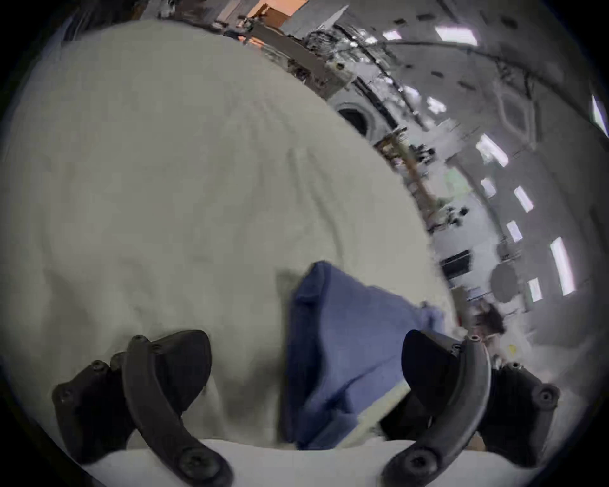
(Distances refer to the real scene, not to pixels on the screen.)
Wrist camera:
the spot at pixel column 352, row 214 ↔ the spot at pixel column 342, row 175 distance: 110 millimeters
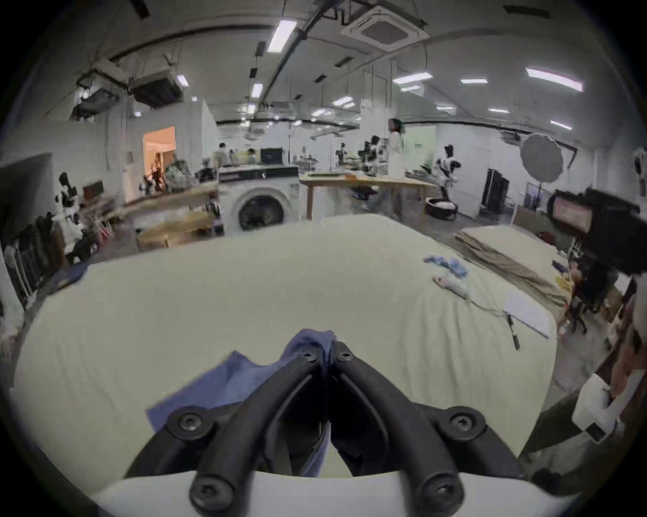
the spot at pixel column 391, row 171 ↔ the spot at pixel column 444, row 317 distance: 1932 millimeters
